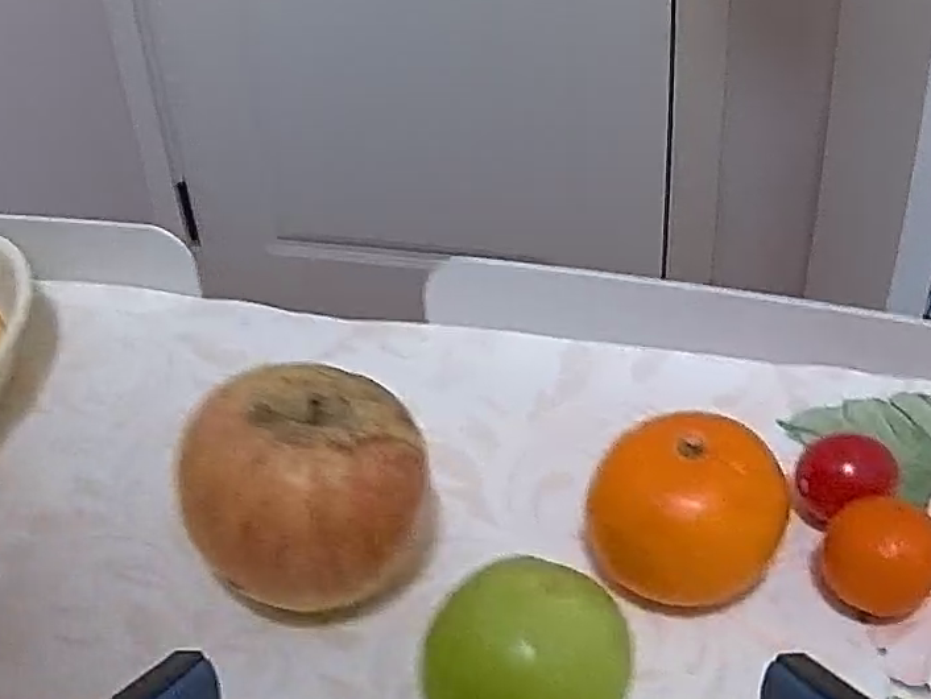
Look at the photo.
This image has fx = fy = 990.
Prompt: Printed on a clear overhead transparency and flipped over, which side of the loose round green apple at pixel [526, 664] would the large russet-yellow apple at pixel [303, 503] show up on, right or left?
Response: right

Prompt: For a person standing opposite the camera and facing it, which side of the large russet-yellow apple at pixel [303, 503] is the loose round green apple at pixel [526, 664] on from their point of view, right or left?
Response: left

